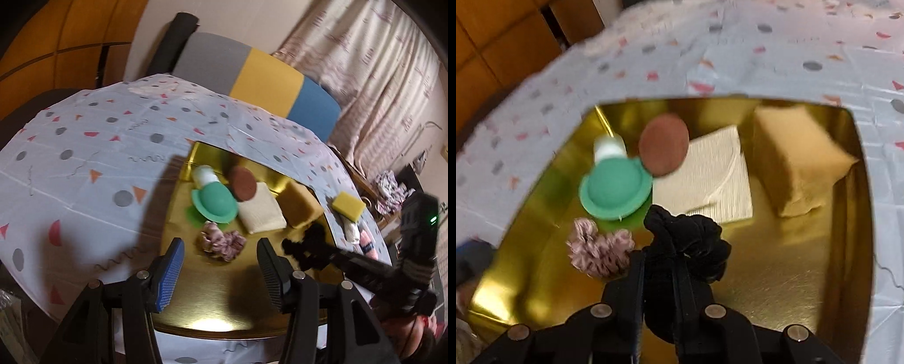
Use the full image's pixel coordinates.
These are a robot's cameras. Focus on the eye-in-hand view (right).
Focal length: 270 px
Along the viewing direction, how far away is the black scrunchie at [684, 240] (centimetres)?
Around 11.6 cm.
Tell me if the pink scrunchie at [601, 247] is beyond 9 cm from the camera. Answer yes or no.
Yes.
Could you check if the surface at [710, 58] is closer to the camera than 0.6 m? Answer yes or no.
Yes.
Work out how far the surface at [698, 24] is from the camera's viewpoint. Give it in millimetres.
Depth: 516 mm.
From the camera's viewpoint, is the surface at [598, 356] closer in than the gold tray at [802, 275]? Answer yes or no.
Yes.
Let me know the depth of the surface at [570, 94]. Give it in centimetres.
I'd estimate 47.3 cm.
